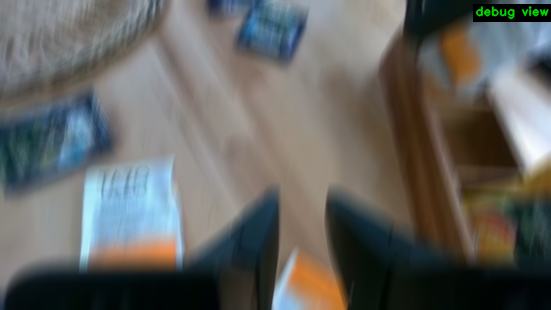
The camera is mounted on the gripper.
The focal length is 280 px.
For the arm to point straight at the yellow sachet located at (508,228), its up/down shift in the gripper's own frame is 6.1 cm down.
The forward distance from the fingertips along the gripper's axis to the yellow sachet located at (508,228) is 6.9 cm.
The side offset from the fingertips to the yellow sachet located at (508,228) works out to 14.8 cm right.
